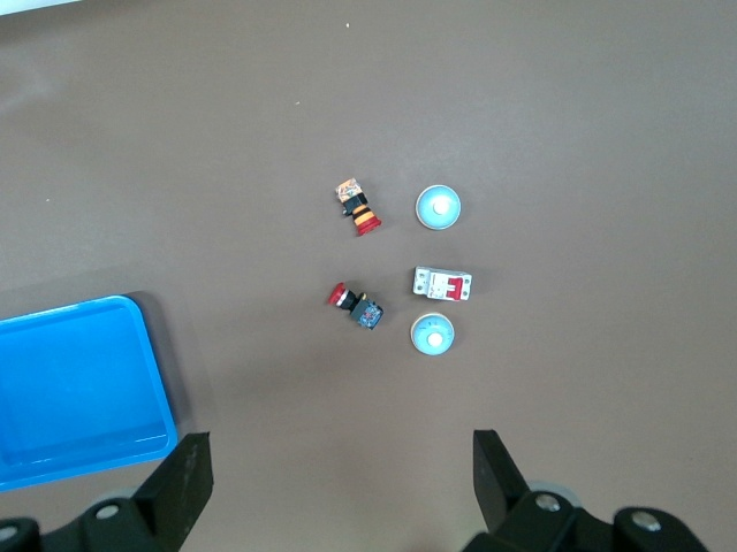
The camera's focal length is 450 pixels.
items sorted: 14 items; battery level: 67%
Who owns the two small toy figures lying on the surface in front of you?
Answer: I can't tell who owns the toy figures from this photo.
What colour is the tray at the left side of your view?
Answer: The tray is bright blue.
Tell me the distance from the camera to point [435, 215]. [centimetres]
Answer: roughly 62.2 centimetres
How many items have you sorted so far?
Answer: I have sorted 14 items so far.
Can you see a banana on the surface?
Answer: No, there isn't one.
